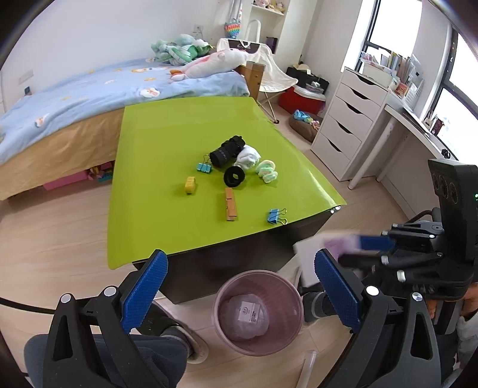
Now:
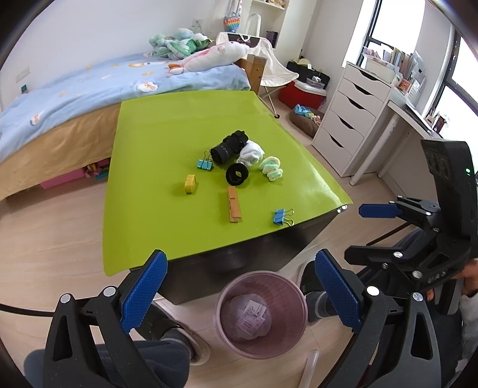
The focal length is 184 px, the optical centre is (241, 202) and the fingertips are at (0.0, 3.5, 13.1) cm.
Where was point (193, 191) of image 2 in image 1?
[193, 192]
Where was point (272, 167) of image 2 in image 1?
[267, 170]
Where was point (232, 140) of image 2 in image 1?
[230, 145]
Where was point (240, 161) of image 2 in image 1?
[237, 164]
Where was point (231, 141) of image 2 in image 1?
[229, 146]
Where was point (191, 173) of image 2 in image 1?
[191, 175]
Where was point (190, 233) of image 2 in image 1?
[189, 230]
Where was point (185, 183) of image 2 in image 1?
[185, 184]
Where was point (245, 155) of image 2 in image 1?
[241, 159]
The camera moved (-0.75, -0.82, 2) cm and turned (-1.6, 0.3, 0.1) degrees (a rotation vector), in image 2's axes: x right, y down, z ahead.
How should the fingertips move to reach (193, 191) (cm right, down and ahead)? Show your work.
Match in image 1: (193, 192)
Lens distortion: small
Corrected for the turn = (193, 192) rotated by (1.6, -0.3, -0.1) degrees = (192, 187)
Parallax in y = 187 - 191 = -4 px, too small to triangulate
Depth ~ 28.7 cm
Right of the camera ~ -7.7 cm
Down from the camera ~ -1.7 cm
Offset = (right, down, depth) - fingertips = (-7.7, -1.7, 28.7) - (0.0, 3.5, 13.1) = (-7.7, -5.2, 15.6) cm
Is that point where the fingertips would close? no
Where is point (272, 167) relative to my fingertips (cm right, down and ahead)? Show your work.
Match in image 1: (267, 170)
Lens distortion: small
Corrected for the turn = (267, 170) rotated by (1.6, -0.3, -0.1) degrees = (266, 165)
Parallax in x = 266 - 272 = -6 px, too small to triangulate
Depth ~ 32.0 cm
Right of the camera = (x - centre x) * depth / focal length = (272 - 241) * 32.0 / 184 = 5.4 cm
Down from the camera = (y - centre y) * depth / focal length = (167 - 202) * 32.0 / 184 = -6.1 cm
Offset = (right, down, depth) - fingertips = (5.4, -6.1, 32.0) - (0.0, 3.5, 13.1) = (5.4, -9.6, 18.9) cm
Is that point where the fingertips would close? no
